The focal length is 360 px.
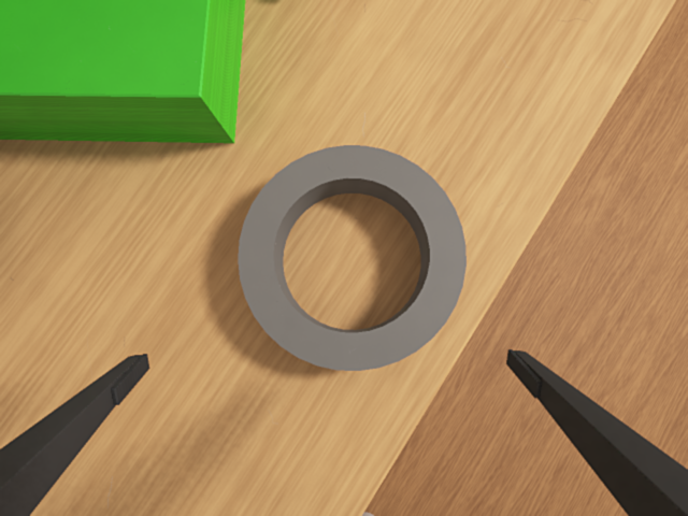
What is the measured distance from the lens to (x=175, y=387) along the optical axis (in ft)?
0.633

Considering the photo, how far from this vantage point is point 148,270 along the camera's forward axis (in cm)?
20.2

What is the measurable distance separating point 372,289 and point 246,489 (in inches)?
4.76

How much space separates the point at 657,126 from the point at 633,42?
0.980 meters

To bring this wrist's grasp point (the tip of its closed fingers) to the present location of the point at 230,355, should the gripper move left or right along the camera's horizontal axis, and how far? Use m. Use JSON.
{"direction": "left", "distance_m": 0.057}

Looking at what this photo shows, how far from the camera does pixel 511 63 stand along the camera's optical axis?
0.213m

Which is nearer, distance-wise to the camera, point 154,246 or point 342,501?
point 342,501

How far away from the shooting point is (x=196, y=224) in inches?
8.07

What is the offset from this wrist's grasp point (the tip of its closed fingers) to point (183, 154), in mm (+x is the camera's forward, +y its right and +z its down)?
(104, -90, -90)

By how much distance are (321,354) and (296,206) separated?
0.075m

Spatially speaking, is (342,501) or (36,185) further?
(36,185)

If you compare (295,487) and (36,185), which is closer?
(295,487)

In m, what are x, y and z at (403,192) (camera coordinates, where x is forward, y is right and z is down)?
(0.179, 0.030, -0.032)

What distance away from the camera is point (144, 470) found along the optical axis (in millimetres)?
188

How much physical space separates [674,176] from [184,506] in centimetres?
121.1

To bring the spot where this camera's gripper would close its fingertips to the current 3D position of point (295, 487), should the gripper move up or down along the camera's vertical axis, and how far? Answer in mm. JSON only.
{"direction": "down", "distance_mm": 87}

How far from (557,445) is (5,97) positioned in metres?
1.055

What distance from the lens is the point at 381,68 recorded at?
215 millimetres

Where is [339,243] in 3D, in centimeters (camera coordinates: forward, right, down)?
(20.1, -0.3, -0.8)

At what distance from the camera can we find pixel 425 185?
0.179 metres

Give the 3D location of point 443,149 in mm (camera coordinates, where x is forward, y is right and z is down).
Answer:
(207, 57, -62)

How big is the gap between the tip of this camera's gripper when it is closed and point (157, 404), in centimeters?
13.6

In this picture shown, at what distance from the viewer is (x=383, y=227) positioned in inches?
7.93

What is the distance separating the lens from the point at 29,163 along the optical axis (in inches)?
8.39

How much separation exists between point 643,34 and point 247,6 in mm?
237
